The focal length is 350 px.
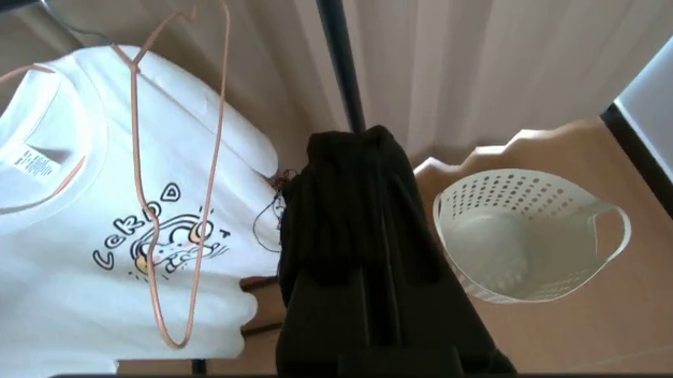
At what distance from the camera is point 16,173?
0.37 m

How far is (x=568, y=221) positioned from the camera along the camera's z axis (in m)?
1.06

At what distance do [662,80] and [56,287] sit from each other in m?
1.61

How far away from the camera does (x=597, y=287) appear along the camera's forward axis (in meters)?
1.16

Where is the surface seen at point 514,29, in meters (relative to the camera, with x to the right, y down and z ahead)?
(0.439, -0.392, 0.856)

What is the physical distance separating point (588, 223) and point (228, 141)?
39.09 inches

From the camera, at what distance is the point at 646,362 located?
1.05m

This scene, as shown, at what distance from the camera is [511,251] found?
123.1 centimetres

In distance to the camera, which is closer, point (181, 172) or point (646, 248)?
point (181, 172)

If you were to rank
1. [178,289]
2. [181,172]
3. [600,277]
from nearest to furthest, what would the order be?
[181,172] < [178,289] < [600,277]

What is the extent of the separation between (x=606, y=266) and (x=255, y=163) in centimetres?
122.5

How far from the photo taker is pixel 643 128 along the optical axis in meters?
1.21

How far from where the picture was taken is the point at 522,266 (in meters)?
1.19

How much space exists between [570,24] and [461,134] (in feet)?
1.52

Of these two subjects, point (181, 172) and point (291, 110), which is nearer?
point (181, 172)

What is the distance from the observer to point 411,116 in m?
1.10

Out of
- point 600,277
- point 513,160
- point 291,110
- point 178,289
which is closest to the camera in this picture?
point 178,289

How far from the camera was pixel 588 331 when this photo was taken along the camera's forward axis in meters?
1.11

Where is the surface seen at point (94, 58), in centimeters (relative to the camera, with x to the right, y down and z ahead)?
(-26.8, -14.5, 38.5)

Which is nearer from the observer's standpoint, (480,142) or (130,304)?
(130,304)

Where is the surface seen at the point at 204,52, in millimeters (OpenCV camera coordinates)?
(-260, -269, 686)

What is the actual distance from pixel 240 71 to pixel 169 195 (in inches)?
14.31

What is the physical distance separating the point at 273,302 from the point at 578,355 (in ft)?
3.35
